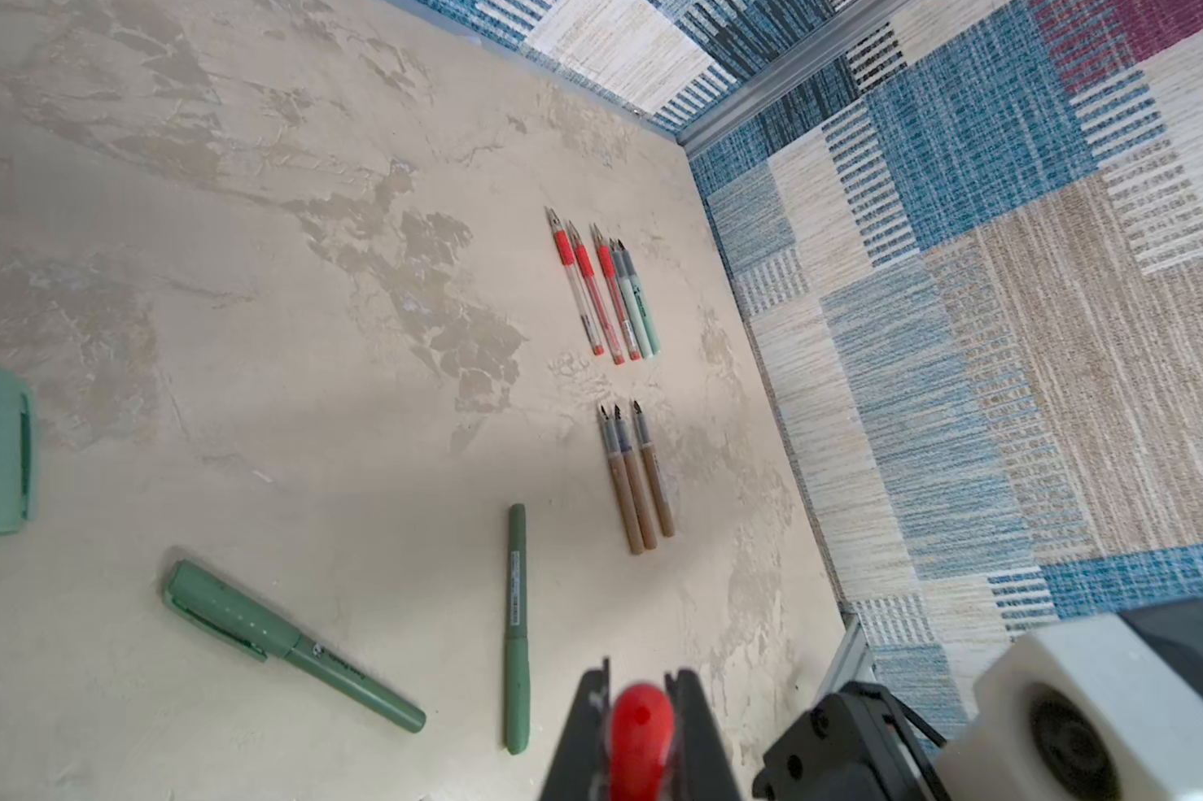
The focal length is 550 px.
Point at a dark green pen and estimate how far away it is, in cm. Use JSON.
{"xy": [198, 595], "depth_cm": 22.9}
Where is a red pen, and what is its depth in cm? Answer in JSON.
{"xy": [584, 259], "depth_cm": 53.1}
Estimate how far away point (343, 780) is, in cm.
26.0
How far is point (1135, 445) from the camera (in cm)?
62.1
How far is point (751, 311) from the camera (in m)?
0.864
